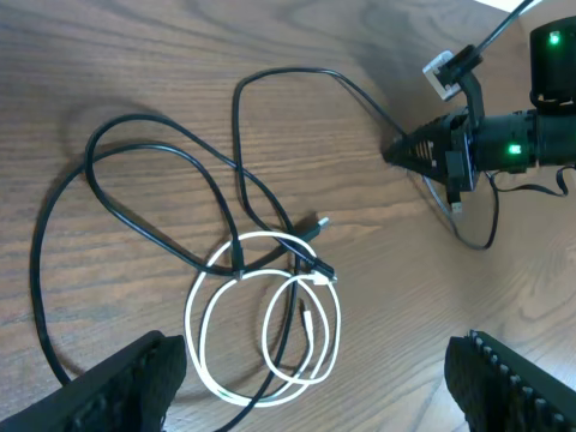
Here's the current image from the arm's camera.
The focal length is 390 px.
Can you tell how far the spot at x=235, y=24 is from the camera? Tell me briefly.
The depth of the spot at x=235, y=24 is 37.7 centimetres.
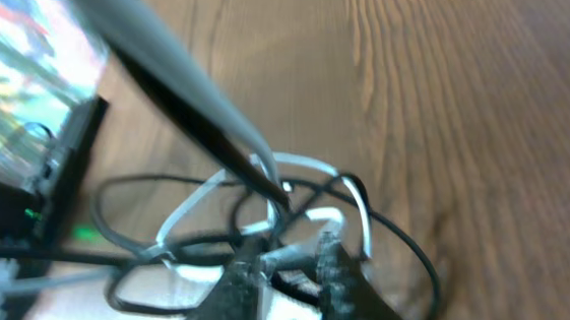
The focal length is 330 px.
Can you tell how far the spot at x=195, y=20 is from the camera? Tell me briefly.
The depth of the spot at x=195, y=20 is 53.2 centimetres.
